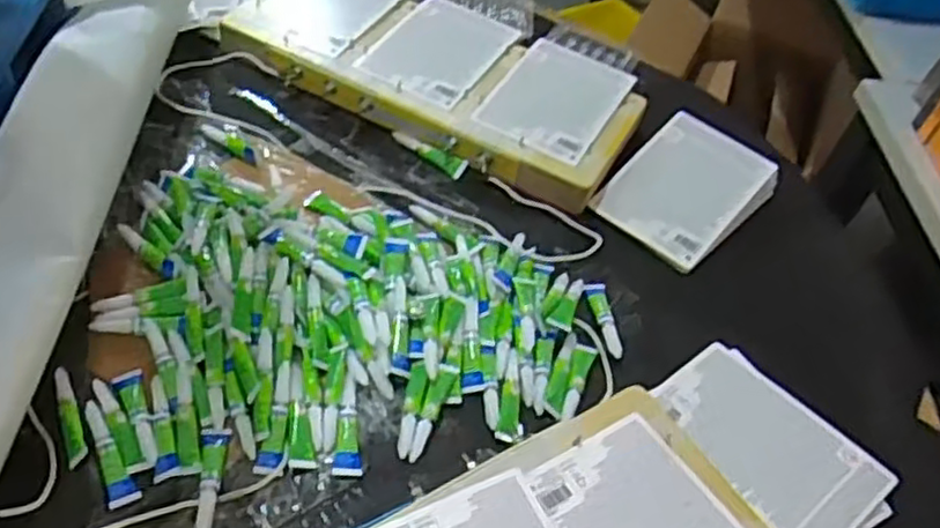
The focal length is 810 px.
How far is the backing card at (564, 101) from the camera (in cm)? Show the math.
Edge pixels: (472, 119), (637, 79)
True span ~ 17.2 cm
Apparent span = sqrt((637 - 472)**2 + (119 - 79)**2) = 170 px
Depth = focal length * true span / apparent span = 810 * 17.2 / 170 = 82.0 cm
